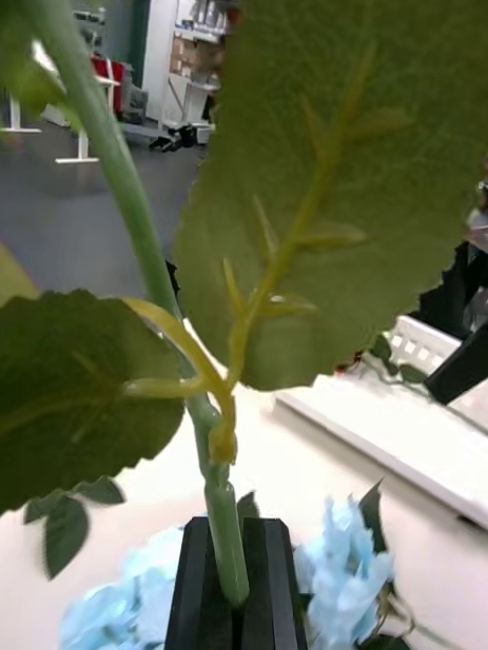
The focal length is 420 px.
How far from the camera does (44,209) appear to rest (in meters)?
3.034

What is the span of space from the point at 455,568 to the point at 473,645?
3.01 inches

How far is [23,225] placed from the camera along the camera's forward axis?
2.727 meters

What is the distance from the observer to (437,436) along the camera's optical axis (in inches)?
25.46

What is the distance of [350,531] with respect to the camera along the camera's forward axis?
13.78 inches

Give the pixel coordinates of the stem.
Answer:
[226,535]

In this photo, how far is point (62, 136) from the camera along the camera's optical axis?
4.906 m

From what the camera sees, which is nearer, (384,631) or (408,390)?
(384,631)

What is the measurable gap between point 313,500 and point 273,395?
0.614 feet

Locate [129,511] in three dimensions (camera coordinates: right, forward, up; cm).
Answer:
(-12.1, 43.4, -19.8)

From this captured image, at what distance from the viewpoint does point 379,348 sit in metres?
0.719

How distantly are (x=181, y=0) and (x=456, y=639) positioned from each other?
22.758 ft

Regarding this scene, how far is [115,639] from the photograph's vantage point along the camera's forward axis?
0.268m

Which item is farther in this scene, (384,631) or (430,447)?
(430,447)

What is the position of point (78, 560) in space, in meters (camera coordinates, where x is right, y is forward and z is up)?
(-0.154, 0.382, -0.221)

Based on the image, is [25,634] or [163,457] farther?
[163,457]

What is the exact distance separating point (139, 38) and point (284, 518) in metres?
7.010

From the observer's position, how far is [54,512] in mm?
404
